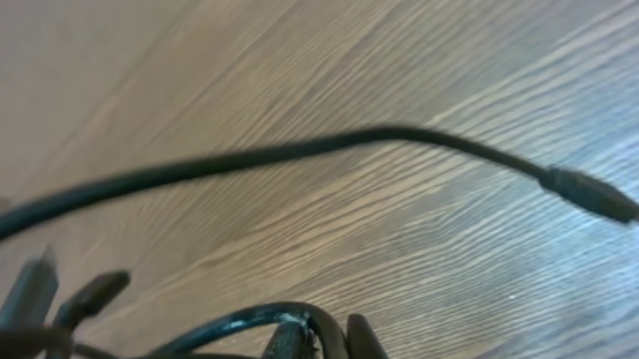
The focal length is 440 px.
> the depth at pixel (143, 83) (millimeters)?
679 millimeters
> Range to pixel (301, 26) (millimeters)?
460 millimeters
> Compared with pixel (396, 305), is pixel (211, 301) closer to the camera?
no
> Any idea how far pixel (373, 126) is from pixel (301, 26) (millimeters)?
160 millimeters
